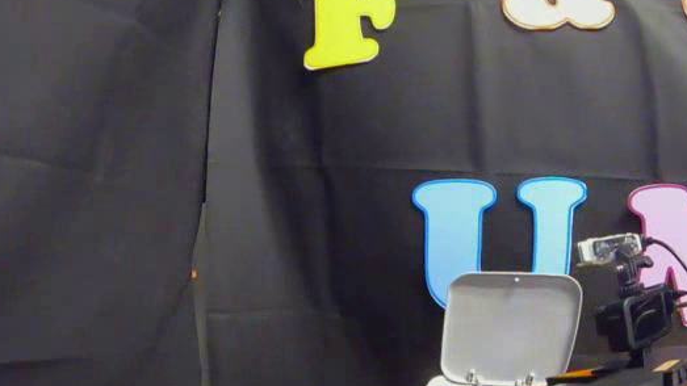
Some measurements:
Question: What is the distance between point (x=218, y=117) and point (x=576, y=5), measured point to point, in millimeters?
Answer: Approximately 846 millimeters

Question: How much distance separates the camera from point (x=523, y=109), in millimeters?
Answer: Approximately 738 millimeters

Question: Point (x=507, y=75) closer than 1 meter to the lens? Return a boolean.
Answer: True

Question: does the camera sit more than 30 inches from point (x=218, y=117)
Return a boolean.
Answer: True

